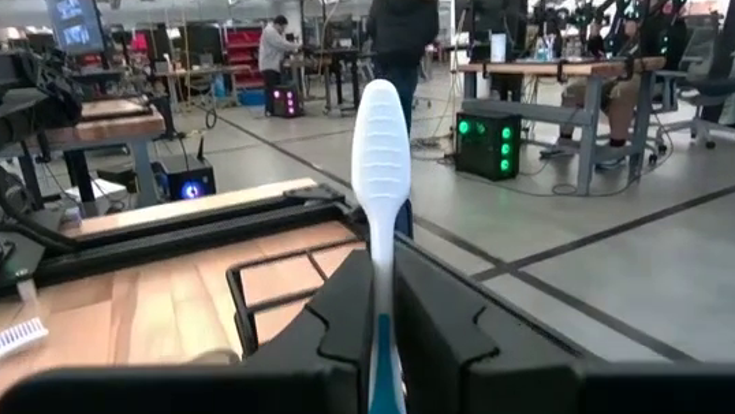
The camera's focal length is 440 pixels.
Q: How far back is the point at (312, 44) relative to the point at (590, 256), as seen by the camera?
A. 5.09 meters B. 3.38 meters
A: B.
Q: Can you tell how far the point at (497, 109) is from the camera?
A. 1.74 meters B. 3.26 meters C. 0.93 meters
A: B.
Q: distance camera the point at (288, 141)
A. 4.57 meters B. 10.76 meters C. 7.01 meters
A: A.
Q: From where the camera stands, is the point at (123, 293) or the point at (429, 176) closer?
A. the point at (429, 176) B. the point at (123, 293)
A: B.
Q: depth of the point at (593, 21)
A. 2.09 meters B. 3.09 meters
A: B.
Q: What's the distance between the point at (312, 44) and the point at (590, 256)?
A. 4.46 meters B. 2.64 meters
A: A.
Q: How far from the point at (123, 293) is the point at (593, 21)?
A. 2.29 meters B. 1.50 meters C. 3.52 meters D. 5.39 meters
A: C.
